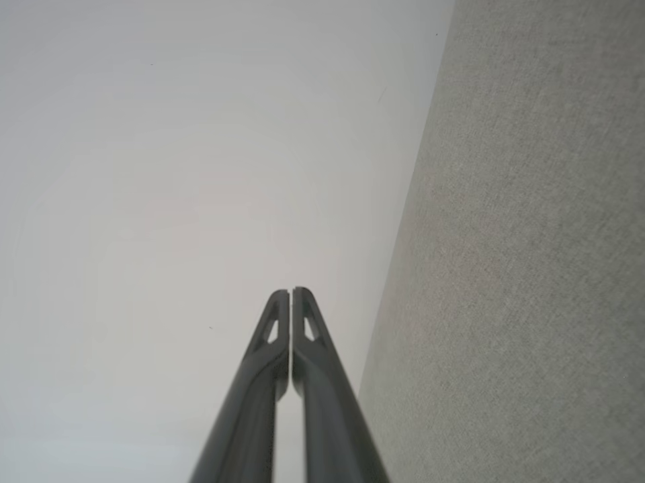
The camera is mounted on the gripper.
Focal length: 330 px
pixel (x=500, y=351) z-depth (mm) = 225
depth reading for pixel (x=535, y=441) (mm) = 195
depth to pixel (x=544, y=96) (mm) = 196
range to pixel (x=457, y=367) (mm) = 275
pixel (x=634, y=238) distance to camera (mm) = 146
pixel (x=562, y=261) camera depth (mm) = 181
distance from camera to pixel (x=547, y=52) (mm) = 196
